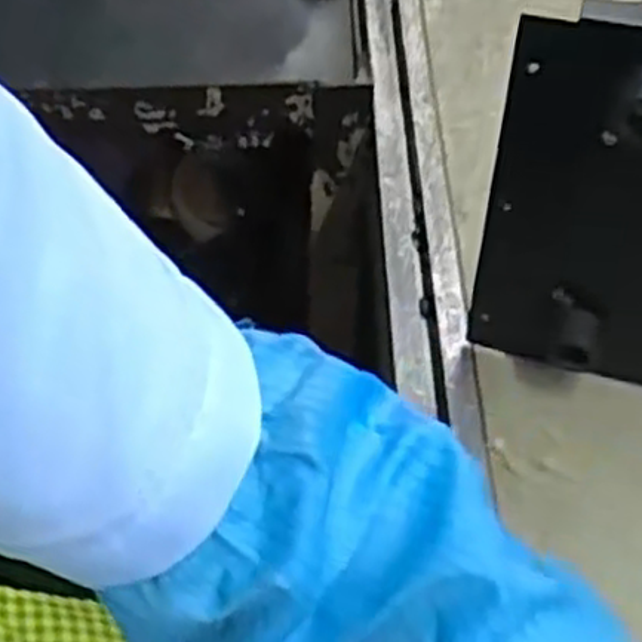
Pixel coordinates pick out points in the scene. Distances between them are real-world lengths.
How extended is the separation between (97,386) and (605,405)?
0.33 metres

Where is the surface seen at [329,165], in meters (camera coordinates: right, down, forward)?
(0.005, -0.107, 0.690)

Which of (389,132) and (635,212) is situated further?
(389,132)

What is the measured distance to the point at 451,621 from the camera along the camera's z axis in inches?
11.40

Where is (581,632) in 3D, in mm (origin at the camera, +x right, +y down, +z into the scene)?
(73, 88, 306)

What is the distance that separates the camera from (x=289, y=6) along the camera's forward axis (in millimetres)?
715

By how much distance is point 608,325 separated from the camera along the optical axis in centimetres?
49.2

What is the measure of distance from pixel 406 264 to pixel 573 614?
0.29 meters

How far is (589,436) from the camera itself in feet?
1.64

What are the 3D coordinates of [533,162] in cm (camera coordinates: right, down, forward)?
(8.7, -6.7, 43.1)

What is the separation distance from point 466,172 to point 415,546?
37.1cm

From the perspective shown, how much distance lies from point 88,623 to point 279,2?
43.4cm

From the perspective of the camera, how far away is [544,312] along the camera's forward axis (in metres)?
0.50

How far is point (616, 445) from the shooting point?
499 mm

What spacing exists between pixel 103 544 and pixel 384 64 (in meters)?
0.51

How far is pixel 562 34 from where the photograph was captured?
0.38m

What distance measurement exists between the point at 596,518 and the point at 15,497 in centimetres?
30.9

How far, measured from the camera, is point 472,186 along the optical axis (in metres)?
0.62

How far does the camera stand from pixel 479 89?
0.68 meters

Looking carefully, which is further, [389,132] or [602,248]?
[389,132]
